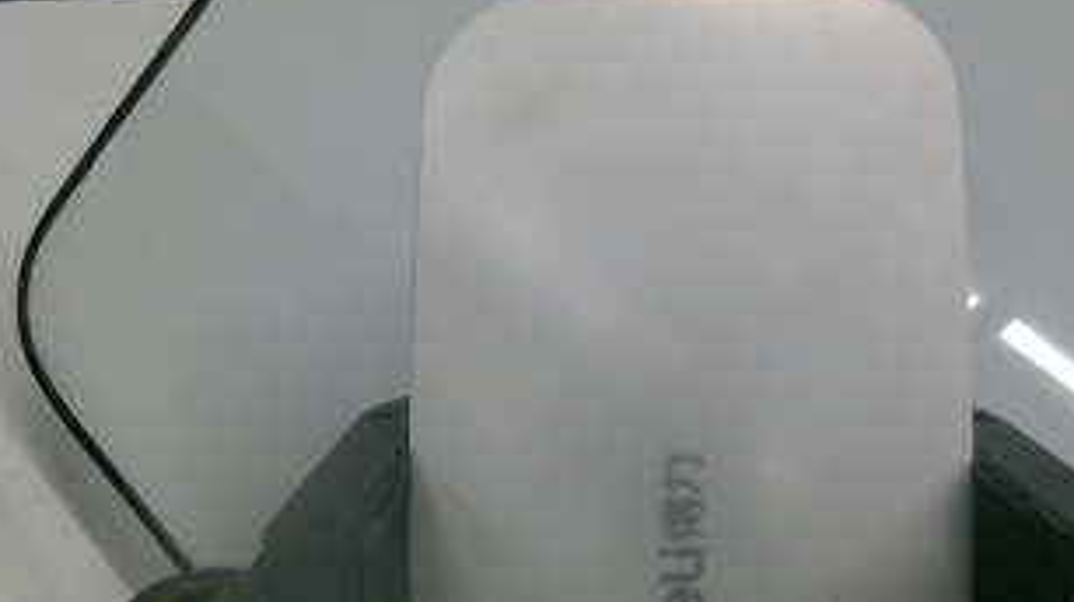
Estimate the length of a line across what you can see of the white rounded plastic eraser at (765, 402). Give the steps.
Real span ~ 5.6 cm
Edge pixels: (411, 402), (970, 402)
Apparent span = 970 - 411 = 559 px
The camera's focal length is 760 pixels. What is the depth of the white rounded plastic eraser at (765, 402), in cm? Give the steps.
Depth = focal length * real span / apparent span = 760 * 5.6 / 559 = 7.6 cm
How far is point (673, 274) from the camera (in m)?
0.07
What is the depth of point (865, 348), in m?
0.07
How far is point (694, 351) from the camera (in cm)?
7.4
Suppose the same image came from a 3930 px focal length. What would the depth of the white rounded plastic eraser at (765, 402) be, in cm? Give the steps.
Depth = focal length * real span / apparent span = 3930 * 5.6 / 559 = 39.4 cm
